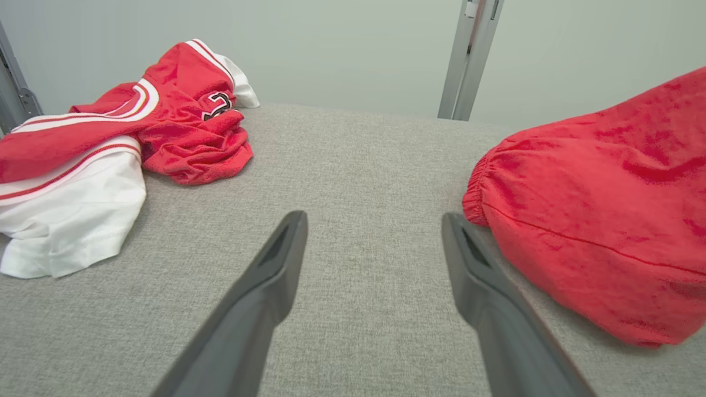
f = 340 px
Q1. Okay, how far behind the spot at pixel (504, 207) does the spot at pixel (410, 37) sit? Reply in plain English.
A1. From the camera, the spot at pixel (410, 37) is more distant than the spot at pixel (504, 207) by 45.0cm.

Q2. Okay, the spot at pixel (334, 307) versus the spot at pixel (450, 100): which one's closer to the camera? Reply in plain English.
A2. For the spot at pixel (334, 307) versus the spot at pixel (450, 100), closer to the camera is the spot at pixel (334, 307).

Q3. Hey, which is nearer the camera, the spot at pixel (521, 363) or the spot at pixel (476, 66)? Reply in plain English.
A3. Between the spot at pixel (521, 363) and the spot at pixel (476, 66), the one more in the foreground is the spot at pixel (521, 363).

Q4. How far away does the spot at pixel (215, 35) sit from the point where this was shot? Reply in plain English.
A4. Seen from the camera, the spot at pixel (215, 35) lies at a depth of 69.8cm.

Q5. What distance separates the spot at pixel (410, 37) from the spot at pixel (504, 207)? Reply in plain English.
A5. A string stretched from the spot at pixel (410, 37) to the spot at pixel (504, 207) would measure 56.1cm.

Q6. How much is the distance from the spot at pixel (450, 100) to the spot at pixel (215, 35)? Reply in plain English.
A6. The real-world distance between the spot at pixel (450, 100) and the spot at pixel (215, 35) is approximately 52.0cm.

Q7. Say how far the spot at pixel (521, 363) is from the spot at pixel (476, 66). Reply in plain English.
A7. The vector from the spot at pixel (521, 363) to the spot at pixel (476, 66) has a length of 74.7cm.

